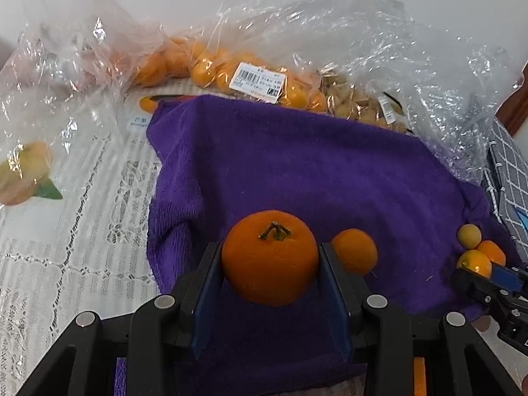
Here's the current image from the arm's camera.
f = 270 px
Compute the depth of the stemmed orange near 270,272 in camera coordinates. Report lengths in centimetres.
Roughly 9.9 centimetres.
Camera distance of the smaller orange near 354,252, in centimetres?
About 15.9 centimetres.
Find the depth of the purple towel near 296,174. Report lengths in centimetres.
Estimated at 23.1 centimetres.
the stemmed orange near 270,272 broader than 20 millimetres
yes
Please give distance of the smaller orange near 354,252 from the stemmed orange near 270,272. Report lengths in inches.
approx 3.1 inches
